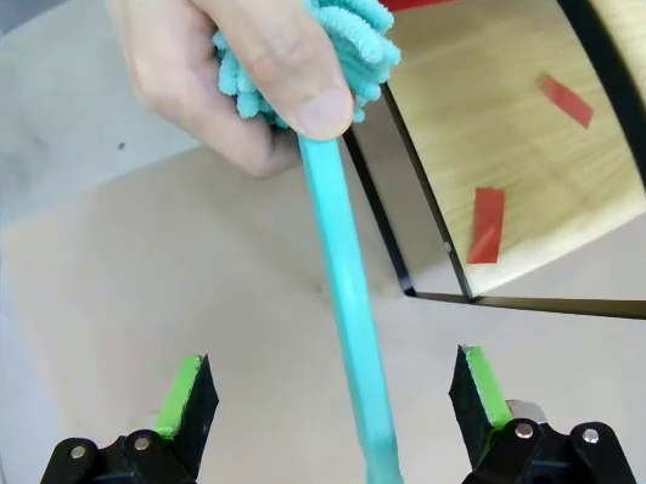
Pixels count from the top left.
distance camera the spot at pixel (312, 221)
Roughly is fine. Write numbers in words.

Four hundred twenty-two millimetres

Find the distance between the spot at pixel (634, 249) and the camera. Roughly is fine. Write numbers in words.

Four hundred forty-seven millimetres

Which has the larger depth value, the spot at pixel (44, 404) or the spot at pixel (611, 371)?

The spot at pixel (44, 404)

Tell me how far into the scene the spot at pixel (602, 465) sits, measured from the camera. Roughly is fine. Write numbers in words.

Seventy-six millimetres

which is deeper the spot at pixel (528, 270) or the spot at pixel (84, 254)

The spot at pixel (84, 254)

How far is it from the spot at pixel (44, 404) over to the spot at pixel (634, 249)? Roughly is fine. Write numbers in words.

One thousand five hundred ninety-four millimetres

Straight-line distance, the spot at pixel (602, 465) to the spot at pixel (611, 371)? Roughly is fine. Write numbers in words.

Four hundred sixty-four millimetres

